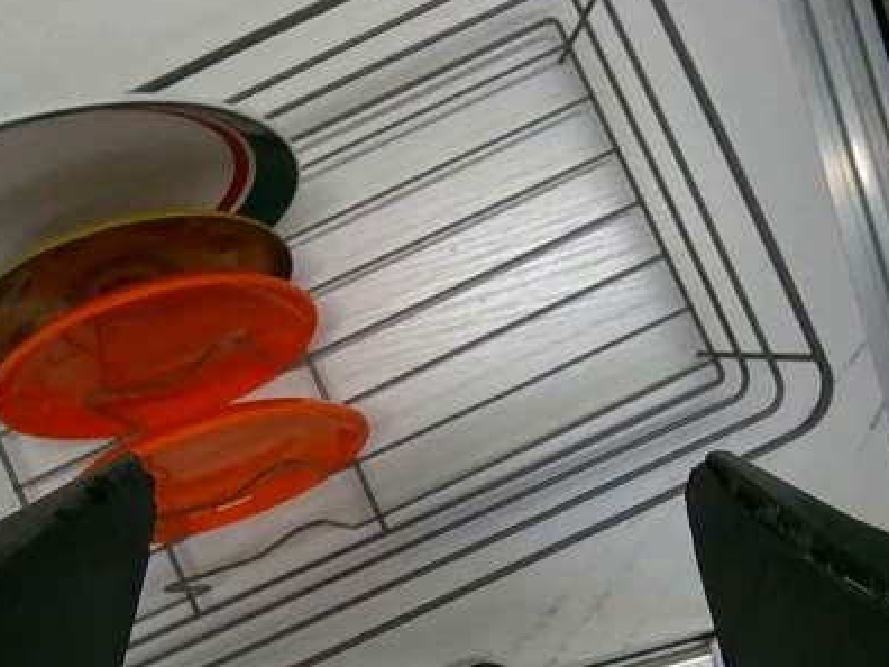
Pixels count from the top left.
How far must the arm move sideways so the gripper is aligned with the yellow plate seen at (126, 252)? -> Left: 12.2 cm.
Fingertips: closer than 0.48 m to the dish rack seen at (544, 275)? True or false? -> True.
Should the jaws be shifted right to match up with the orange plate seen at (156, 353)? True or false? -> False.
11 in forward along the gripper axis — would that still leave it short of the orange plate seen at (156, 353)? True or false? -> False.
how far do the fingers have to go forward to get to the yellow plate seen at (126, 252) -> About 18.8 cm.
